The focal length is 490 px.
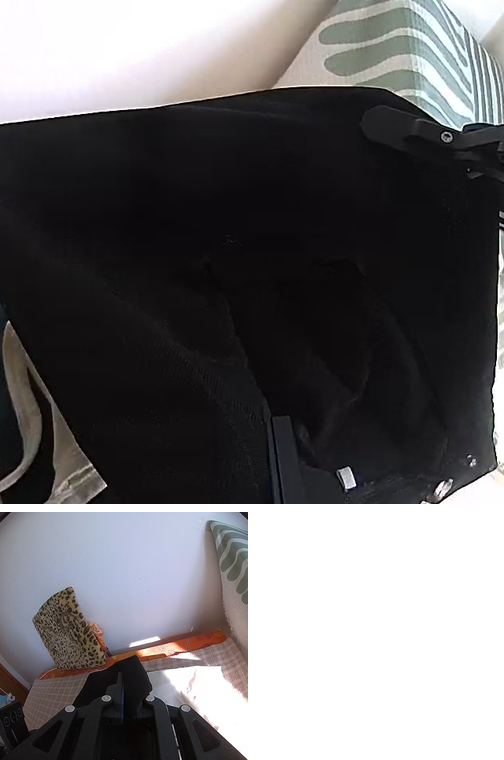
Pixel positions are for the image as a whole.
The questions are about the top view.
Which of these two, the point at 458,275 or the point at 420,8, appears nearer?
the point at 458,275

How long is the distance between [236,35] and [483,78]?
53.2cm

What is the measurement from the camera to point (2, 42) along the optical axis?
1.272 feet

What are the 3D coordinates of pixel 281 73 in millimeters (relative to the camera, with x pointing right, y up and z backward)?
(42, 255, -656)

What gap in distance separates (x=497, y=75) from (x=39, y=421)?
1031 millimetres

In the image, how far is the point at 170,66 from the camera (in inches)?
21.23

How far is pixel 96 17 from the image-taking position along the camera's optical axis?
1.424ft

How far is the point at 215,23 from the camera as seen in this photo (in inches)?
20.85

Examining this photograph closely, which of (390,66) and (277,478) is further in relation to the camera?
(390,66)

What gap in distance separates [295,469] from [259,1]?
57.1cm

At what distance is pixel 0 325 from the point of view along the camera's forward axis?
0.20 metres

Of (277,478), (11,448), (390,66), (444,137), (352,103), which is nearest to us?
(277,478)

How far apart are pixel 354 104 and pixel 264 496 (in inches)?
7.38

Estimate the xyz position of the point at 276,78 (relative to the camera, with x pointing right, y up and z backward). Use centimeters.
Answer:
(3.5, 24.7, -65.9)

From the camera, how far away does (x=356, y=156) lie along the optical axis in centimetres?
21.2

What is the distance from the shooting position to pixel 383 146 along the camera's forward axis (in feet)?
0.70

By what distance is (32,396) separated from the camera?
0.572 feet

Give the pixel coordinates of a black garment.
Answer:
[225,271]
